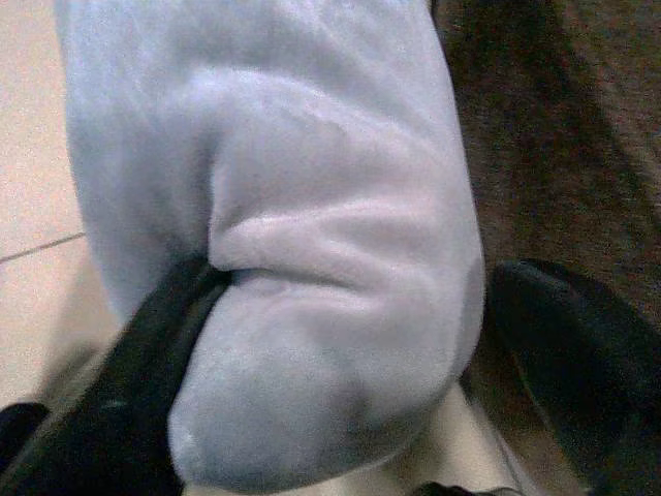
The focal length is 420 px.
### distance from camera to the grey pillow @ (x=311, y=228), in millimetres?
78 mm

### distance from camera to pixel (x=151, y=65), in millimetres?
83 mm

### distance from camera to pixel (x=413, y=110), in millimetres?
99 mm

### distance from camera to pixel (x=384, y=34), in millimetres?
96 mm

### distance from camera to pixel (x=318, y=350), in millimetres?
71 mm

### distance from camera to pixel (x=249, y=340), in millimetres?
69 mm

